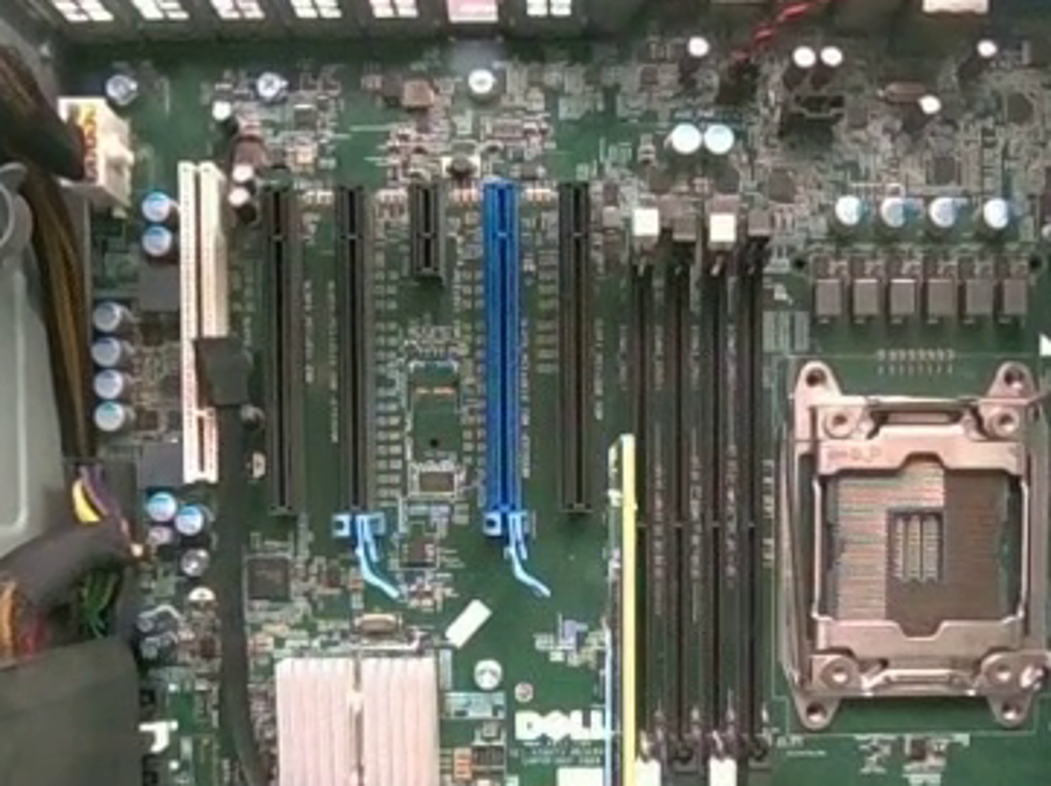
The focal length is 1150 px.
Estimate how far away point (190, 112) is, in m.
0.320
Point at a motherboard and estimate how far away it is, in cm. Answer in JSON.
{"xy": [682, 502], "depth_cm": 32.3}
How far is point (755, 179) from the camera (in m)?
0.321
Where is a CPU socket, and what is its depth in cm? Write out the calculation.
Location: (915, 499)
Opposite edges: (915, 397), (915, 697)
Size in the image = 697 − 397 = 300 px
Real size ≈ 8.4 cm
Distance from the camera = focal length × real size / size in the image = 1150 × 8.4 / 300 = 32.2 cm
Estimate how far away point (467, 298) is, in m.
0.323
